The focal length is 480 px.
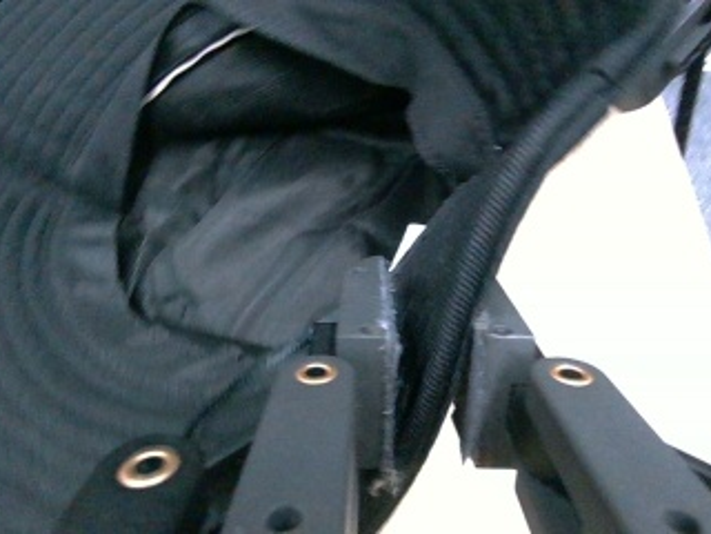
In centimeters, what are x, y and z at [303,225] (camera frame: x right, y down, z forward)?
(-2.6, -2.0, 24.1)

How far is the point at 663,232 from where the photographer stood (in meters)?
0.22

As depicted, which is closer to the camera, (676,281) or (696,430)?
(696,430)

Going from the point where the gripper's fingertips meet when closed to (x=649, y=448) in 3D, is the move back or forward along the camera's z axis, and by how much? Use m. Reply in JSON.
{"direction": "back", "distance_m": 0.061}

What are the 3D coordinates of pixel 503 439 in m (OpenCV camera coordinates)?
(0.024, 0.028, 0.077)

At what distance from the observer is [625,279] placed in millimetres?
213

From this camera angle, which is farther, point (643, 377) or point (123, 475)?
point (643, 377)

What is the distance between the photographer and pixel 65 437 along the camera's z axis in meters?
0.20

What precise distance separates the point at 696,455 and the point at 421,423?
155 millimetres

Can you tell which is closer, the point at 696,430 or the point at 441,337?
the point at 441,337

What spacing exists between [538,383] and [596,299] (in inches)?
6.62

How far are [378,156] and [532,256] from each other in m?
0.09

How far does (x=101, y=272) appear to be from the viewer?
0.24 metres

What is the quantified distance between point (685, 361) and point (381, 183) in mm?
153

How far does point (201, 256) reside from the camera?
0.785ft

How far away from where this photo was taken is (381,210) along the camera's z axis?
23.6cm

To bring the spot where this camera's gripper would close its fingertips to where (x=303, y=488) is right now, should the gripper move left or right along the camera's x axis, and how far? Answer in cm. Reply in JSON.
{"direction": "left", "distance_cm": 1.9}

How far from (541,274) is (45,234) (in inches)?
9.78

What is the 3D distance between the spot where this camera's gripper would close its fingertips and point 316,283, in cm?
12.0

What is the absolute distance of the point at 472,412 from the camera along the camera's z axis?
0.08 m

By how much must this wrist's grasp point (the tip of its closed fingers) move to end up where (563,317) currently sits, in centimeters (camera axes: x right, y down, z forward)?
(7.8, 1.5, 9.7)

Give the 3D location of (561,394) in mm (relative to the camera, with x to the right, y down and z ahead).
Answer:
(27, 17, 62)

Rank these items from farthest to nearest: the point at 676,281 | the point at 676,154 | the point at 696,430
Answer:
the point at 676,154, the point at 676,281, the point at 696,430

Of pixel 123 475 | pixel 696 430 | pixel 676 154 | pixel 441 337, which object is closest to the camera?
pixel 123 475

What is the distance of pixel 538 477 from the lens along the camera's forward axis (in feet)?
0.22

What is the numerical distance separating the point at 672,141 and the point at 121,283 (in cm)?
29.1

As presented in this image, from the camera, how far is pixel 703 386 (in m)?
0.19
